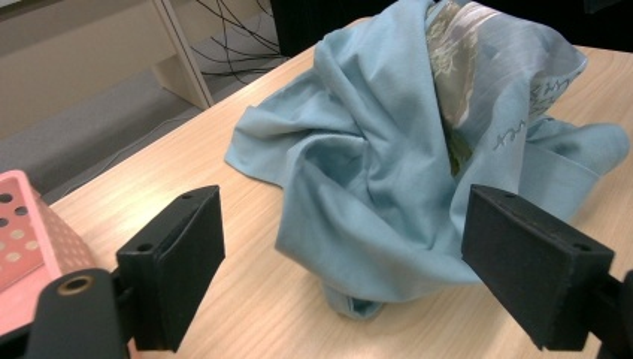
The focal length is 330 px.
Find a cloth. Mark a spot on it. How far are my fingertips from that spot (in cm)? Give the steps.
Where the fingertips would meet: pixel (344, 201), depth ~ 11.4 cm
Cloth: pixel (412, 120), depth ~ 21.3 cm
Ahead = object depth - fingertip depth = 21.3 - 11.4 = 9.9 cm
Right of the fingertips ~ 5.4 cm
Down from the fingertips ~ -4.7 cm
Total distance = sqrt(ahead**2 + right**2 + down**2) = sqrt(9.9**2 + 5.4**2 + (-4.7)**2) = 12.2 cm
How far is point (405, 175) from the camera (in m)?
0.213
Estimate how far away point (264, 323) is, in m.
0.221
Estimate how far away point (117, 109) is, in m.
1.972
